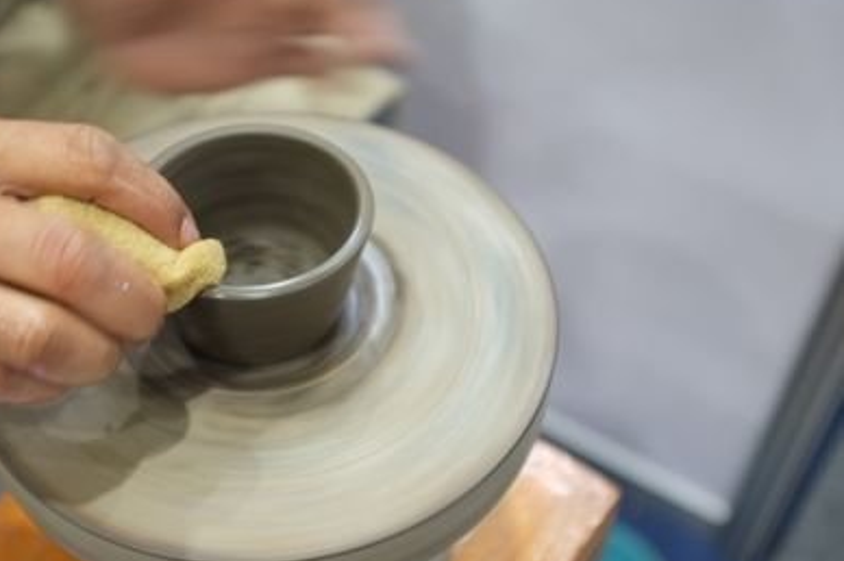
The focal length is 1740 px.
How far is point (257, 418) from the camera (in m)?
0.70
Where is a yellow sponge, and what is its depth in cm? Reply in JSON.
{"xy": [149, 248], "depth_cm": 64.9}
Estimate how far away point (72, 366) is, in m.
0.63
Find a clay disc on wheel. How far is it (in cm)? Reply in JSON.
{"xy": [312, 416], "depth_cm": 70.3}
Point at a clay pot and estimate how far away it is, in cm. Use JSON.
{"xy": [270, 238], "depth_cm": 77.9}
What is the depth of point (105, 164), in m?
0.64
